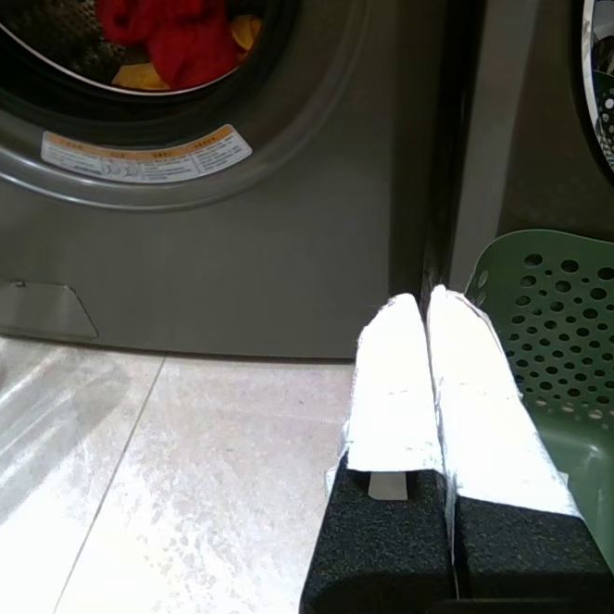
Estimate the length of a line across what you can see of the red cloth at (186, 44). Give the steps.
Physical size ≈ 13.8 cm
Edges: (121, 44), (234, 44)
Apparent size = 234 - 121 = 113 px
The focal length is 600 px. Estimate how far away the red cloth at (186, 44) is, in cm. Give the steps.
Depth = focal length × physical size / apparent size = 600 × 13.8 / 113 = 73.3 cm
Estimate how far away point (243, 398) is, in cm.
85.6
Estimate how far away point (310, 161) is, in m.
0.619
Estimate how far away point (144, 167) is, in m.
0.671
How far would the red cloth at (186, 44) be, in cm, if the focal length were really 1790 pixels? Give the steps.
Depth = focal length × physical size / apparent size = 1790 × 13.8 / 113 = 218.6 cm
